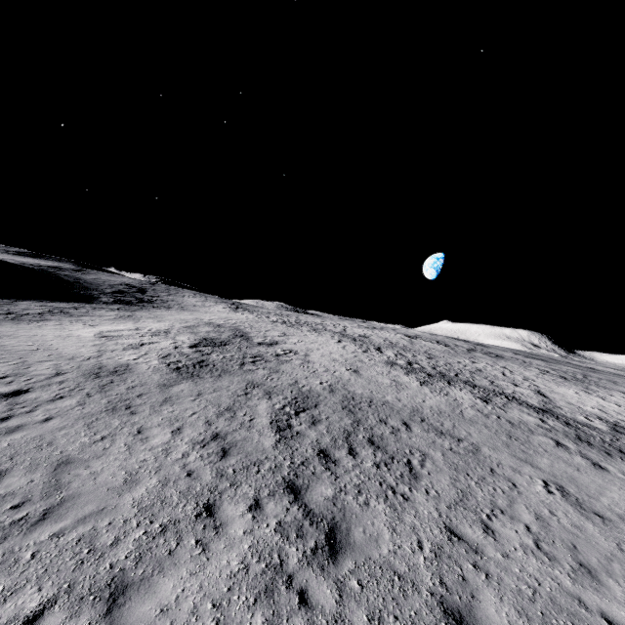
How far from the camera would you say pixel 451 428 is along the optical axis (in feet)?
45.5

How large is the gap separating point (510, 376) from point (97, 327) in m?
35.7

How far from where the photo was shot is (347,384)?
711 inches

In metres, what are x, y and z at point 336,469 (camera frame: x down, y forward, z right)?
(4.73, 9.42, 0.72)

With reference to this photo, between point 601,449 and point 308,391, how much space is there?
43.7 ft

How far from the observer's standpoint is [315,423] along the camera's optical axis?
1227cm

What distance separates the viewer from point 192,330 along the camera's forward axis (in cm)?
2950

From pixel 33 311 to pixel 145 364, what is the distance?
1994 cm

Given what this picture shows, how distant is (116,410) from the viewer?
1077cm

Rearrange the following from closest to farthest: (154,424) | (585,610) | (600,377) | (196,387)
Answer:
(585,610), (154,424), (196,387), (600,377)

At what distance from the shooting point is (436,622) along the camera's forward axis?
5395mm

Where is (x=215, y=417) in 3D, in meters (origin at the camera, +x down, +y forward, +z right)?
(3.84, 11.45, -3.56)

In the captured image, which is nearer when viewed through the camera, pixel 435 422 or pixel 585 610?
pixel 585 610

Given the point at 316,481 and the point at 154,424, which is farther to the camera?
the point at 154,424

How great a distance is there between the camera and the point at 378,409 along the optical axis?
14.8m

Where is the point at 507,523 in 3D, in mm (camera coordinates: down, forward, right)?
(5508, 8141, 5075)

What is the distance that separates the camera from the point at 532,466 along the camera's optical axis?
11.4 meters

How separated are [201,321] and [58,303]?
1465 cm

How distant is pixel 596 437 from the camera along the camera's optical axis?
1534 centimetres

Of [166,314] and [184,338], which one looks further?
[166,314]

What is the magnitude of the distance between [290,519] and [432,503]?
401cm

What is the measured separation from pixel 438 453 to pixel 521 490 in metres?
2.56

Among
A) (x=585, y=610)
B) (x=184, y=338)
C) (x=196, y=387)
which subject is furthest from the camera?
(x=184, y=338)
